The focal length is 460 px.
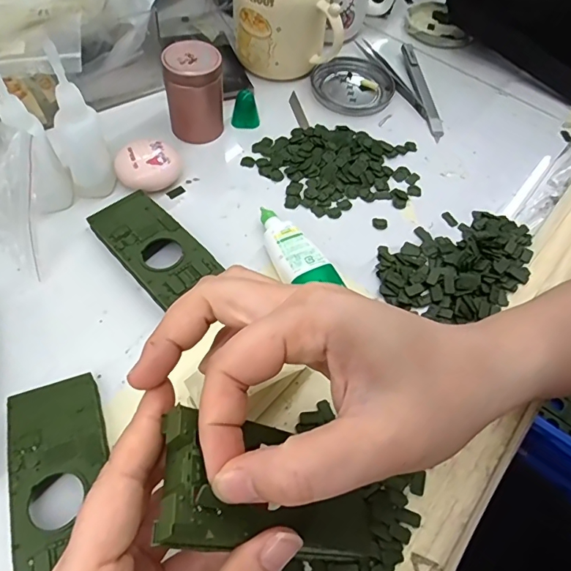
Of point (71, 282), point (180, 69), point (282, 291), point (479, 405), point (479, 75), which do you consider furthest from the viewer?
point (479, 75)

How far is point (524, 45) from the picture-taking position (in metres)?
0.447

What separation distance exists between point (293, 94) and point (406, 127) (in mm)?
110

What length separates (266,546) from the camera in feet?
0.514

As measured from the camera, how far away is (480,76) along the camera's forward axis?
0.471 meters

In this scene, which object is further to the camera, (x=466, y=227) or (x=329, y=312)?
(x=466, y=227)

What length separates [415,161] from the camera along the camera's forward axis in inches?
15.51

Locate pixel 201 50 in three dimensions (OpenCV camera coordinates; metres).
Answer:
(-0.064, -0.180, 0.349)

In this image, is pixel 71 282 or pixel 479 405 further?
pixel 71 282

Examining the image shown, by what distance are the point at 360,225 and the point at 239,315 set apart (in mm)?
197

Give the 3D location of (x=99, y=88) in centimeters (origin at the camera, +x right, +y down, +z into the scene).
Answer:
(-15.8, -16.7, 38.7)

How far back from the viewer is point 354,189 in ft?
1.208

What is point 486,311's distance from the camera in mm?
313

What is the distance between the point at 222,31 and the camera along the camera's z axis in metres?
0.467

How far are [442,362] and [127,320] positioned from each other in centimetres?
20.8

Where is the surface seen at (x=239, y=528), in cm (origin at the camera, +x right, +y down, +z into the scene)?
(-1.6, 8.5, 16.0)

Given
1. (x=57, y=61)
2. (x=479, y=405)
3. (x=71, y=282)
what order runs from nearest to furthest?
1. (x=479, y=405)
2. (x=57, y=61)
3. (x=71, y=282)

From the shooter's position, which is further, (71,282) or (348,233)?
(348,233)

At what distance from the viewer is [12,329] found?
28.6cm

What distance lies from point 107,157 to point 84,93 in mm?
77

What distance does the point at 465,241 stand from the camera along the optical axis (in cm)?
34.5

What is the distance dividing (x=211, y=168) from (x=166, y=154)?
0.040 meters

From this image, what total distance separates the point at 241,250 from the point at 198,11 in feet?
1.058
